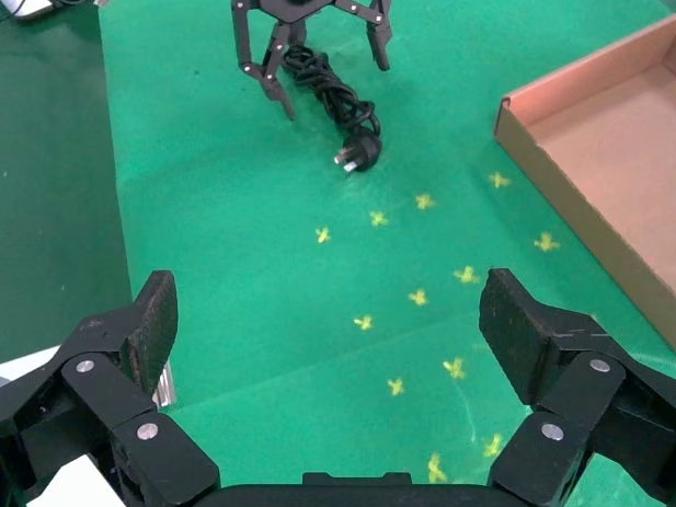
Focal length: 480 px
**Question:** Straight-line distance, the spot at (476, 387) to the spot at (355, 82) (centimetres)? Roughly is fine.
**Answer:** 34 cm

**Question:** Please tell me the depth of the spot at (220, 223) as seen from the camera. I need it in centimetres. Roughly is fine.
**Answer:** 46 cm

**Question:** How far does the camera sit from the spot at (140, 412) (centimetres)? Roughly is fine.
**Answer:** 8 cm

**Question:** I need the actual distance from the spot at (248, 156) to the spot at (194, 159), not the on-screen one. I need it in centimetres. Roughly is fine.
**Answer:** 6 cm

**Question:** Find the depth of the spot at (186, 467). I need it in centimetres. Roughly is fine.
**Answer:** 7 cm

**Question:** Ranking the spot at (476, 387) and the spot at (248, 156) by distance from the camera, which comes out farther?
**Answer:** the spot at (248, 156)

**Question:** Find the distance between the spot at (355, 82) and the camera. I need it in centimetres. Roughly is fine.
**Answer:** 52 cm

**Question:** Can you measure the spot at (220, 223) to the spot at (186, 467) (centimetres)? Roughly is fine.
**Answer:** 40 cm

